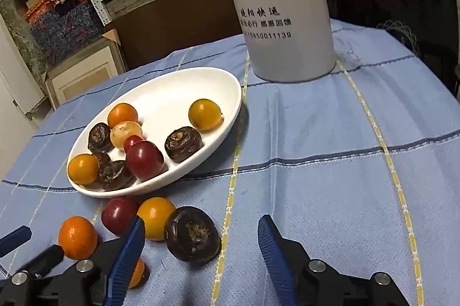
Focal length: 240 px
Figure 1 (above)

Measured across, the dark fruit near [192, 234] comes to 41 mm.
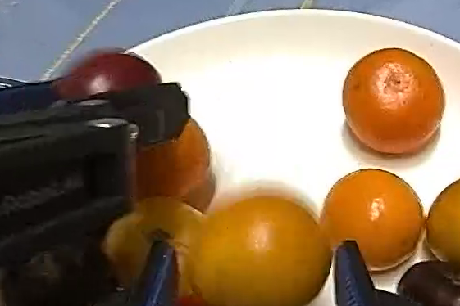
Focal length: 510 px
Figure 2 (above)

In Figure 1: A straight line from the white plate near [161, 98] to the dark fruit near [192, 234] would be 273 mm long.
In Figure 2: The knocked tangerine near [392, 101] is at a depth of 202 mm.
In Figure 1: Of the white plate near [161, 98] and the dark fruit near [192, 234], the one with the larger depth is the white plate.
